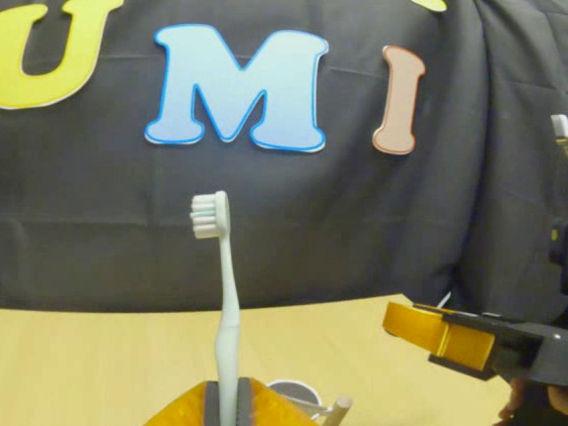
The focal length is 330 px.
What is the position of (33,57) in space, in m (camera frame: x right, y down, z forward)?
(-0.483, -0.396, 0.443)

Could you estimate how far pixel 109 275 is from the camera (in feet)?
2.125

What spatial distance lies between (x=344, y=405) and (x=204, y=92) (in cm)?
66.7

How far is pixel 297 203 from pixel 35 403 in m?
0.715

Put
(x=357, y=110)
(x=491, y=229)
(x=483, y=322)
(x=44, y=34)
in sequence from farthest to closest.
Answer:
(x=491, y=229) > (x=357, y=110) > (x=44, y=34) > (x=483, y=322)

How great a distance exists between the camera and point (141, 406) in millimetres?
370

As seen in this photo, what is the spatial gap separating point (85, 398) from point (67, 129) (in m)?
0.570

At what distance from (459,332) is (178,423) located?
0.550 ft

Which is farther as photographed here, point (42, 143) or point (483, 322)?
point (42, 143)

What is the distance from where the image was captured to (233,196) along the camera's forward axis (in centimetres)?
70.8

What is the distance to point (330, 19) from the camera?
2.190 feet

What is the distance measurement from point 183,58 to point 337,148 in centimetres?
42.8

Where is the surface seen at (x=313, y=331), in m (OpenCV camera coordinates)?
(0.073, 0.295, 0.671)

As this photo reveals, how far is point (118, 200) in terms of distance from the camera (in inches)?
24.02

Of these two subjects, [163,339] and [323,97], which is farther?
[323,97]

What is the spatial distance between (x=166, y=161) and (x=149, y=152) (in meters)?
0.041

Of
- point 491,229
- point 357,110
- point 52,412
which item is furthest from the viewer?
point 491,229

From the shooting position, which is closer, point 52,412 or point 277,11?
point 52,412

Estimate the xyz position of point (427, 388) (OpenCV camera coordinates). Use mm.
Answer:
(309, 379, 516)

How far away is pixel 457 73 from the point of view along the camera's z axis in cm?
89.3

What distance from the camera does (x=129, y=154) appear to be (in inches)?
23.36

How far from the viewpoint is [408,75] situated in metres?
0.804

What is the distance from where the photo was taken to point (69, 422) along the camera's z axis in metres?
0.289
